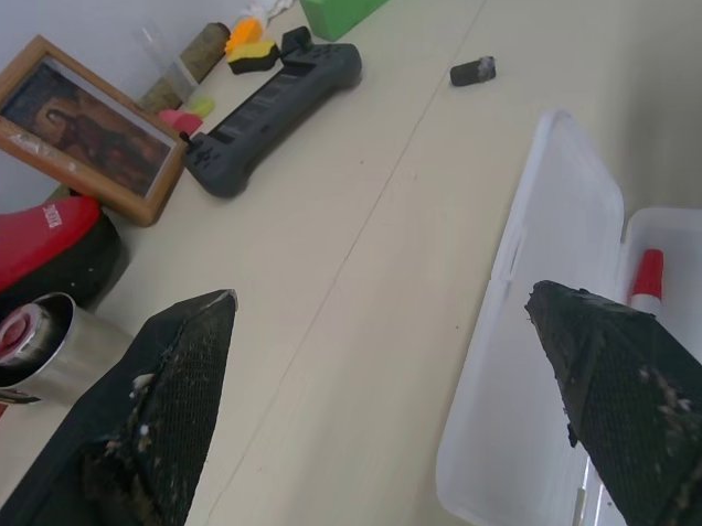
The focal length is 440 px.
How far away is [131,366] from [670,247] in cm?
32.1

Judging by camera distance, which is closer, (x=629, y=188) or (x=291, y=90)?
(x=629, y=188)

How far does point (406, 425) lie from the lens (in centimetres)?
28.4

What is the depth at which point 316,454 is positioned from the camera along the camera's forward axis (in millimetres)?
298

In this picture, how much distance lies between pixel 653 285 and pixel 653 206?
0.069 metres

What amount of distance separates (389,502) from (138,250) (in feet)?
1.379

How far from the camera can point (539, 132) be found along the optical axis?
0.244 meters

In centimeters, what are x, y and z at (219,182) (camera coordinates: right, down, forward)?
(-14.8, -9.1, 49.0)

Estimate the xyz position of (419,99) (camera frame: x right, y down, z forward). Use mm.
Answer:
(74, -177, 473)

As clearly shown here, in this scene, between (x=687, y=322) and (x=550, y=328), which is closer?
(x=550, y=328)

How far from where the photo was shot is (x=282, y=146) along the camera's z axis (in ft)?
1.742

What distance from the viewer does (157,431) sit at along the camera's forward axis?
6.2 centimetres

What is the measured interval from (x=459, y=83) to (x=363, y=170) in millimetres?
138

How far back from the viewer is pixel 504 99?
422mm

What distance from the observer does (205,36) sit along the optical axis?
28.95 inches

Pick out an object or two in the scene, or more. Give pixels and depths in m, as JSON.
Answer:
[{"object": "red marker", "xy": [647, 276], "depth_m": 0.270}]

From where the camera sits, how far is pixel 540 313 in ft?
0.326

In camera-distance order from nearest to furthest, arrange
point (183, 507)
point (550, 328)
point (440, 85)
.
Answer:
point (183, 507) → point (550, 328) → point (440, 85)
